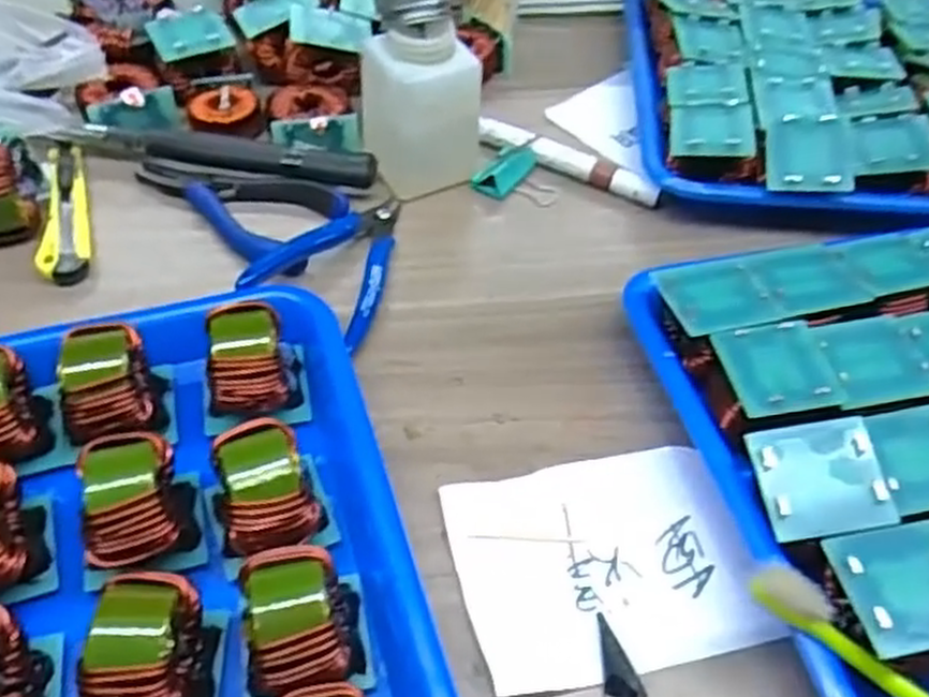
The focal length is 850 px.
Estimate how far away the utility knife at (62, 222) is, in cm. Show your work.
Edge pixels: (77, 145), (59, 285)
Real span across the line of sight ~ 7.8 cm
Span in the image = sqrt((77 - 59)**2 + (285 - 145)**2) = 141 px
Distance = focal length * real span / span in the image = 850 * 7.8 / 141 = 47.0 cm
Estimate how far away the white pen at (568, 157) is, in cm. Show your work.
Edge pixels: (478, 126), (659, 196)
Real span across the line of sight ~ 11.8 cm
Span in the image = sqrt((659 - 478)**2 + (196 - 126)**2) = 194 px
Distance = focal length * real span / span in the image = 850 * 11.8 / 194 = 51.7 cm
